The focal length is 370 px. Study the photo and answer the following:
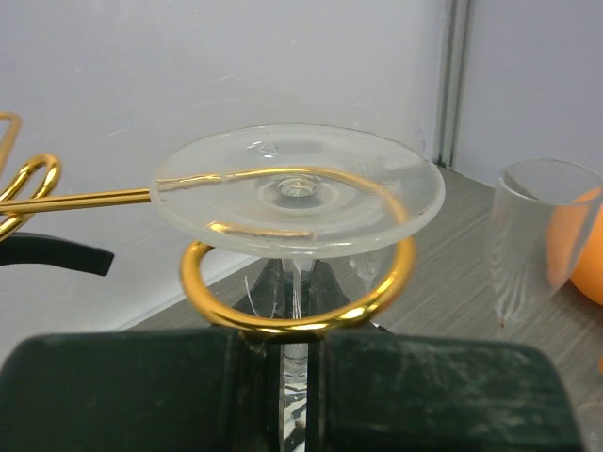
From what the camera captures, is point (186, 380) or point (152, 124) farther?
point (152, 124)

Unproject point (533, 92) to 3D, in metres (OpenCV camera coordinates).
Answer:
(0.330, -0.192, 0.520)

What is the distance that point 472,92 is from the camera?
23.54 inches

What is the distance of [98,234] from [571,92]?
61.5 cm

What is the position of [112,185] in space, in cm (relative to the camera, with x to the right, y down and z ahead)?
(-20.2, -4.5, 39.2)

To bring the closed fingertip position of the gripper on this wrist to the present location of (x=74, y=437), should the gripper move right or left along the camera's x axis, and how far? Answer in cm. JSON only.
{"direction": "left", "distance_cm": 1.6}

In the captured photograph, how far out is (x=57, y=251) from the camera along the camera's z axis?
0.133 meters

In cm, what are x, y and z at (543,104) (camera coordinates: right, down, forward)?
(34.2, -17.5, 51.7)

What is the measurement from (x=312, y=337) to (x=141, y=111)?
1.226 ft

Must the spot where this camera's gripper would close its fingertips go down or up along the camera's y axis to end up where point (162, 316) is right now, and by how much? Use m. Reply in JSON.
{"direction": "down", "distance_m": 0.092}

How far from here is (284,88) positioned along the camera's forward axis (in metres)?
0.456

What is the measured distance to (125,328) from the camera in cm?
44.9

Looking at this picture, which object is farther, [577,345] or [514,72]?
[514,72]

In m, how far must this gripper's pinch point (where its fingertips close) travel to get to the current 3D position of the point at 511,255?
0.156

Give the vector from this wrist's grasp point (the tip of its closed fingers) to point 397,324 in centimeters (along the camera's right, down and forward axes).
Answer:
(10.4, 8.6, 24.4)

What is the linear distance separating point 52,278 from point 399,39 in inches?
21.27

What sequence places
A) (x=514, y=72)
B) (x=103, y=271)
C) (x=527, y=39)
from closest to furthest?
(x=103, y=271) → (x=527, y=39) → (x=514, y=72)

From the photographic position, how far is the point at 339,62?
485 millimetres

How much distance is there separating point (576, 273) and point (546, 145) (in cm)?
24.8

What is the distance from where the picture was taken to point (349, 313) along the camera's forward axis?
80 mm

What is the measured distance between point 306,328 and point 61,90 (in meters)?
0.368

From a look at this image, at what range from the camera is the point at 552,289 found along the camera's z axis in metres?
0.245

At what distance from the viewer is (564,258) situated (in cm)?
22.2

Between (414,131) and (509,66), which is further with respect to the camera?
(414,131)

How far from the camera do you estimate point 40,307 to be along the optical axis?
0.404 m

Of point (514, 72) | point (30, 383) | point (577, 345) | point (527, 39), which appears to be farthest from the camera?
point (514, 72)

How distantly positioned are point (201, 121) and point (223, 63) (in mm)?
68
